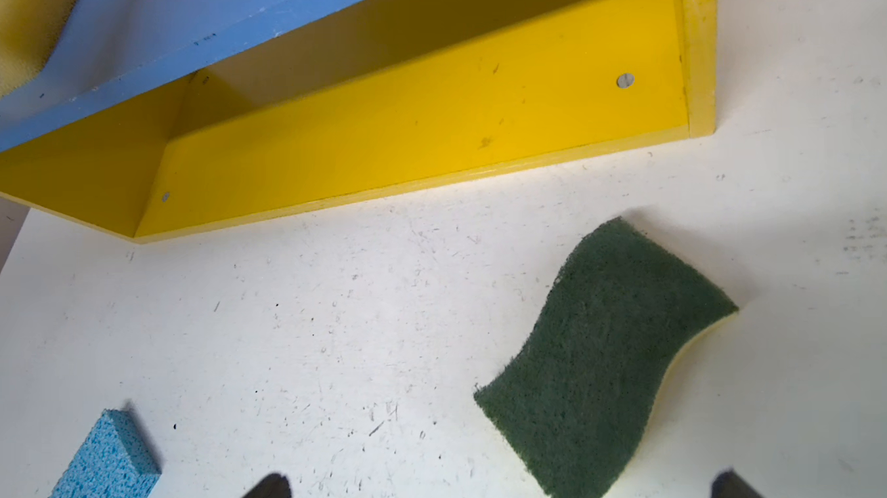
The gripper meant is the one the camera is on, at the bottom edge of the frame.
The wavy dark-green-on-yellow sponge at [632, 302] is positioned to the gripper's right.
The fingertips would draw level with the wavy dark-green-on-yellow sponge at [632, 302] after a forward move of eleven centimetres.
